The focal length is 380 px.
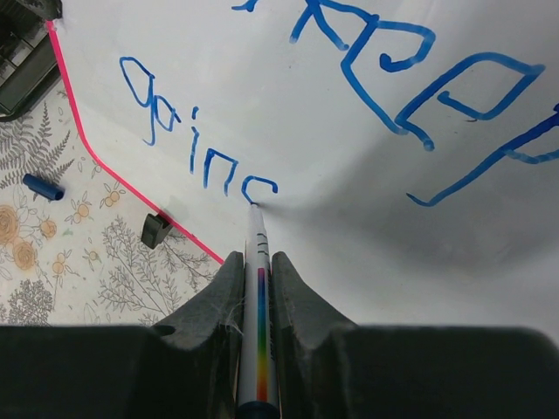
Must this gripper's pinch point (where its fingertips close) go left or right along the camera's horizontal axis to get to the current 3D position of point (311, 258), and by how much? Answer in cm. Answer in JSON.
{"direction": "right", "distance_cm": 2.5}

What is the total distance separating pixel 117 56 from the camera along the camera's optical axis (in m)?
0.192

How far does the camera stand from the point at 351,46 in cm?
11.6

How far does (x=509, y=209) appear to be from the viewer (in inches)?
4.69

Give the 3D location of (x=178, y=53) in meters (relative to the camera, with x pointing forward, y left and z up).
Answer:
(0.163, 0.044, 0.068)

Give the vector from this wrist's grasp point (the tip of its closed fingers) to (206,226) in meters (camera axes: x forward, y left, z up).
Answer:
(0.106, 0.041, 0.008)

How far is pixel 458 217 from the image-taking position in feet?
0.432

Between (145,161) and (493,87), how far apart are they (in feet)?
0.679

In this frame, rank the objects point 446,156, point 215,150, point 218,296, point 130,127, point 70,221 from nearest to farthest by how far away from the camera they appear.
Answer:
1. point 218,296
2. point 446,156
3. point 215,150
4. point 130,127
5. point 70,221

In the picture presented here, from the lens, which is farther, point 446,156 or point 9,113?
point 9,113

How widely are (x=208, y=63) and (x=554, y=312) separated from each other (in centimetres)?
15.9

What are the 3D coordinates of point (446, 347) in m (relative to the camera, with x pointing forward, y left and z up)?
(0.034, -0.015, -0.012)

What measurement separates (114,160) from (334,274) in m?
0.185

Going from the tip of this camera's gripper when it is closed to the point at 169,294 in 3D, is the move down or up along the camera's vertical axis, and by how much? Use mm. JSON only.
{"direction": "down", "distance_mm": 52}

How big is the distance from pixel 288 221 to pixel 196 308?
0.108 meters

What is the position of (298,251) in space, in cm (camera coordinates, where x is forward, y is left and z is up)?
(20.5, -1.0, -2.3)

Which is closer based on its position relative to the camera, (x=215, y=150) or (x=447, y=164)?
(x=447, y=164)

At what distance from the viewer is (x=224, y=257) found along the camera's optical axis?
0.881 feet

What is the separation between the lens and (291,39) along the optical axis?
0.416ft

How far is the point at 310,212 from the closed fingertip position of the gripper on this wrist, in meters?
0.041

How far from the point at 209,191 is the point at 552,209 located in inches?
6.44

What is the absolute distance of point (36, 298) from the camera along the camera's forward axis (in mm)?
349

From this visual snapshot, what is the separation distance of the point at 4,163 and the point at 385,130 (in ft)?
1.287

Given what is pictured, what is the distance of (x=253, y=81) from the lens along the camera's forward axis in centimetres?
14.8

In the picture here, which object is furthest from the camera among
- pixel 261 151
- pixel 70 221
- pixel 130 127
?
pixel 70 221

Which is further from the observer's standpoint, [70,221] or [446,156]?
[70,221]

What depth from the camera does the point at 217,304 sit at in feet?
0.299
